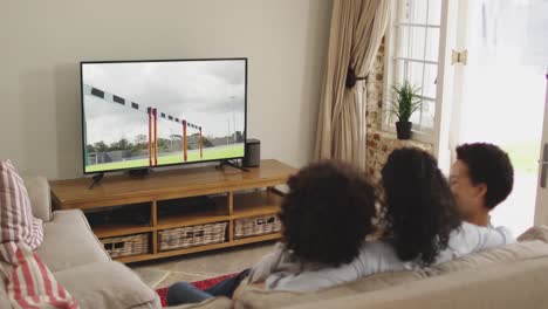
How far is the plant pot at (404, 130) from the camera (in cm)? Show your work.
Endpoints: (404, 121), (404, 139)
Real size ≈ 12.8 cm
Apparent size = 139 − 121 = 18 px
Focal length ≈ 710 px
Depth = focal length × real size ÷ apparent size = 710 × 12.8 ÷ 18 = 504.9 cm
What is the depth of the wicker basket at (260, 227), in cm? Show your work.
Endpoints: (233, 229), (280, 222)
Real size ≈ 31.4 cm
Apparent size = √((280 − 233)² + (229 − 222)²) = 48 px
Depth = focal length × real size ÷ apparent size = 710 × 31.4 ÷ 48 = 464.5 cm
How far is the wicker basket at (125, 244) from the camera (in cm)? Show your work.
Endpoints: (103, 247), (149, 241)
Real size ≈ 27.7 cm
Apparent size = √((149 − 103)² + (247 − 241)²) = 46 px
Depth = focal length × real size ÷ apparent size = 710 × 27.7 ÷ 46 = 427.5 cm
